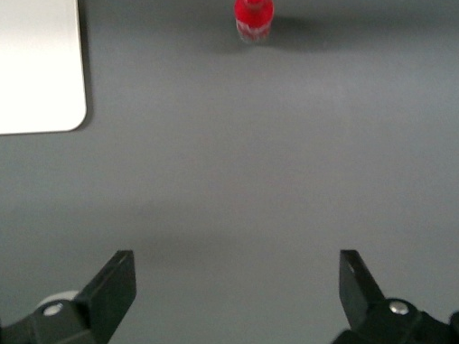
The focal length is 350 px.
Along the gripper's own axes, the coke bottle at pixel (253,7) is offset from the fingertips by 0.6 cm right, 17.3 cm up and 28.4 cm forward.
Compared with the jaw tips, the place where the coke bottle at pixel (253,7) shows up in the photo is higher.
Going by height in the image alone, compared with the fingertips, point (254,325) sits lower.
